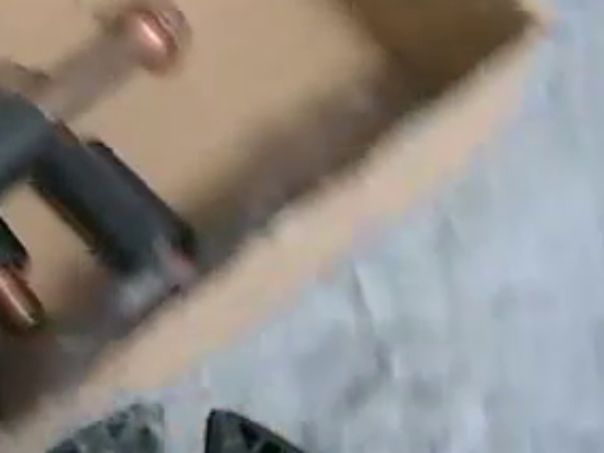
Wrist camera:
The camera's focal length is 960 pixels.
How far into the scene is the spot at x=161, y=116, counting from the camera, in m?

Maybe 0.241 meters.

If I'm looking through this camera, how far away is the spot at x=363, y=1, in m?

I'd say 0.249 meters.

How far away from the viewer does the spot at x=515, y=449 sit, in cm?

Looks like 21.3 centimeters.

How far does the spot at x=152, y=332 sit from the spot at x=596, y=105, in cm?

Roughly 13.5 centimeters.

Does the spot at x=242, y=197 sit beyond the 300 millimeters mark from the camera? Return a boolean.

False

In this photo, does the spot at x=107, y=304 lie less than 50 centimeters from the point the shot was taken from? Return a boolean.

True

